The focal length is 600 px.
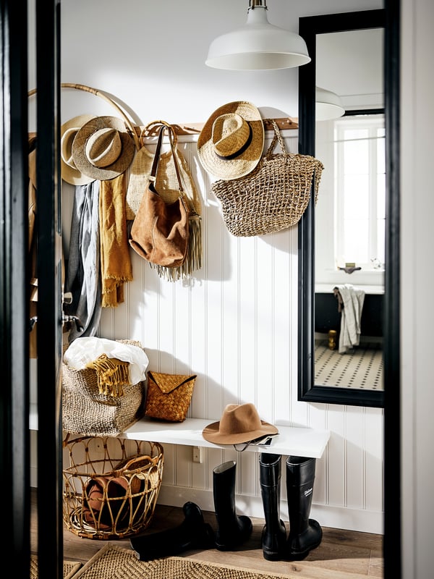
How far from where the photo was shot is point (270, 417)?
276 centimetres

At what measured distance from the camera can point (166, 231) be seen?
2.68 m

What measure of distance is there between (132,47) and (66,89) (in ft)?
1.26

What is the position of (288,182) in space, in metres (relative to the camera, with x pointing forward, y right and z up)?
(2.45, 0.29, 0.44)

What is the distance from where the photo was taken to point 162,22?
2.80 meters

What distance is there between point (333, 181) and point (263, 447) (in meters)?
1.18

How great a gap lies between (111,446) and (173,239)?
3.64ft

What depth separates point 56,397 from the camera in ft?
4.04

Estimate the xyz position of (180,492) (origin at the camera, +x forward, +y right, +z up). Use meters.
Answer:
(2.92, -0.18, -0.98)

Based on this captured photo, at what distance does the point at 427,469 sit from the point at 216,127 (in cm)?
186

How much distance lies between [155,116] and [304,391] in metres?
1.44

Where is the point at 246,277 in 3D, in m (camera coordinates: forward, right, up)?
(2.78, 0.14, 0.06)

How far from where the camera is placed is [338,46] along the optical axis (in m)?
2.55

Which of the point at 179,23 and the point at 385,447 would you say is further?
the point at 179,23

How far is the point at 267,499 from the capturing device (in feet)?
8.03

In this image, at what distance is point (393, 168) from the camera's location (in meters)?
1.02

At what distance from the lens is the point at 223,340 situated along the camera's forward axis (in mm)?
2822

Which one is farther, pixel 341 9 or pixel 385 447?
pixel 341 9

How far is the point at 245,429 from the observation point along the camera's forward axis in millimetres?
2557

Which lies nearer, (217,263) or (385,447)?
(385,447)

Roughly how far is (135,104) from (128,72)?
160mm
